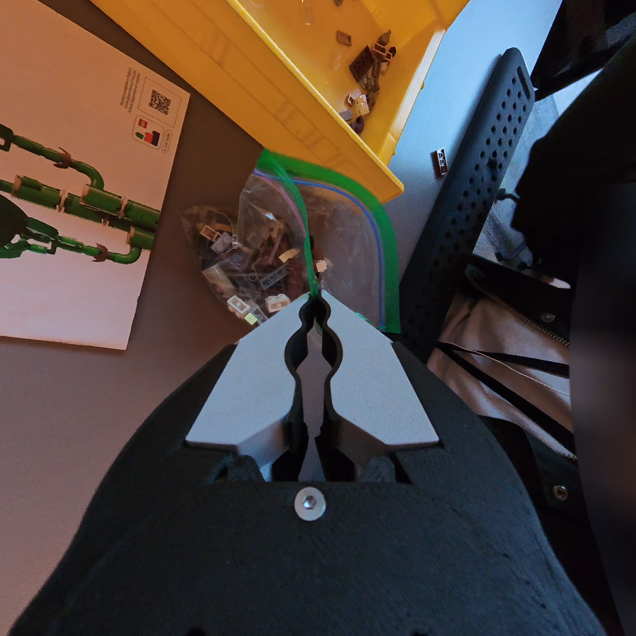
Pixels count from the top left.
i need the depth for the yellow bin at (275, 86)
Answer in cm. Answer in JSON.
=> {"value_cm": 15.6}
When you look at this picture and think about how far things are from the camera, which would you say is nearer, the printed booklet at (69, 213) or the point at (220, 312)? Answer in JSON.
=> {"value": "printed booklet at (69, 213)"}
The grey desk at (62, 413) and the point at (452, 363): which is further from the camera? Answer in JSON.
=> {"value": "point at (452, 363)"}
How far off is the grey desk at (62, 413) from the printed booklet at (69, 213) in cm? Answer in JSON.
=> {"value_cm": 13.7}
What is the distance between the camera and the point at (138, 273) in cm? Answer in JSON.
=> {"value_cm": 19.9}
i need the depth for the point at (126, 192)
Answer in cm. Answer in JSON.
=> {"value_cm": 18.8}
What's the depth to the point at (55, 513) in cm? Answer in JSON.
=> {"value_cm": 19.5}
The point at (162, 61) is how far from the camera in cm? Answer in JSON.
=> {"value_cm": 18.7}
